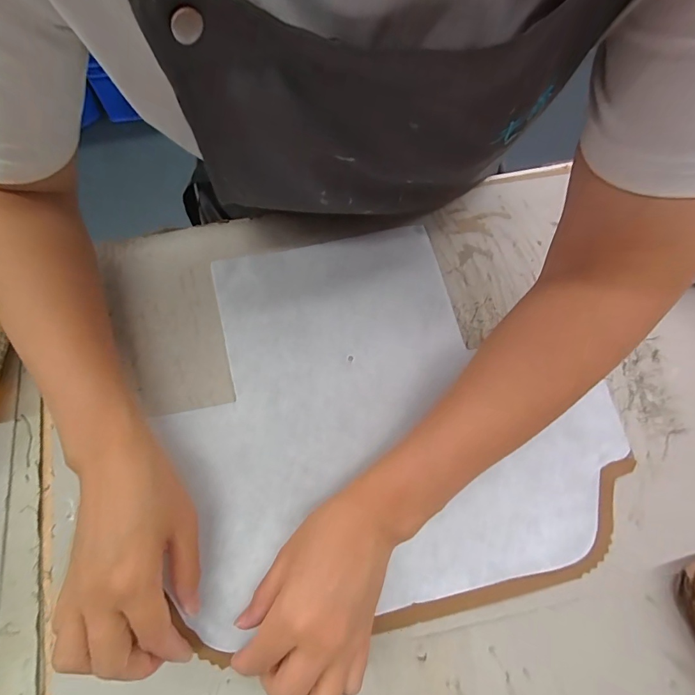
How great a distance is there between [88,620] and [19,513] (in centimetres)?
12.0

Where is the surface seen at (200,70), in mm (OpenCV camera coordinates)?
(-74, -135, 189)

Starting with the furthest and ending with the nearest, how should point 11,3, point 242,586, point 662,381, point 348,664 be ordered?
1. point 662,381
2. point 242,586
3. point 348,664
4. point 11,3

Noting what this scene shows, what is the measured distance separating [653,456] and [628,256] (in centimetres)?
20.5

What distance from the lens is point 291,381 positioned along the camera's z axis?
320 millimetres

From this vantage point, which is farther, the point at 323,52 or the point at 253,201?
the point at 253,201

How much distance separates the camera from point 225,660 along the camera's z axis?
9.81 inches

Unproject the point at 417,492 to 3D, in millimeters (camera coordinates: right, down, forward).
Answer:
(42, 92, 239)

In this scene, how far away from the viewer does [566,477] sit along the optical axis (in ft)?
1.027

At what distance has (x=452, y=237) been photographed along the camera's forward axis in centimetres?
38.1

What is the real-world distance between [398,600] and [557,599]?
0.386 ft

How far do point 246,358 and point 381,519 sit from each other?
6.71 inches

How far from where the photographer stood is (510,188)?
1.330ft

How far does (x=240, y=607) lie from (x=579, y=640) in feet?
0.803

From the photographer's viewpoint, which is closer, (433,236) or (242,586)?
(242,586)

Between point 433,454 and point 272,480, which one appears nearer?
point 433,454

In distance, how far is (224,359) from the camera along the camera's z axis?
1.054 ft

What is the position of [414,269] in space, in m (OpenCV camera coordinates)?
(0.059, -0.071, 0.363)

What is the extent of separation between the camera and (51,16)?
187 mm

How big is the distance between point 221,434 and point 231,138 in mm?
210

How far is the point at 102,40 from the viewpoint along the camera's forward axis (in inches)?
7.27

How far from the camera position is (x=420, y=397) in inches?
12.97

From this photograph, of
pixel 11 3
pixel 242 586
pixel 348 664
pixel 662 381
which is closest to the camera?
pixel 11 3
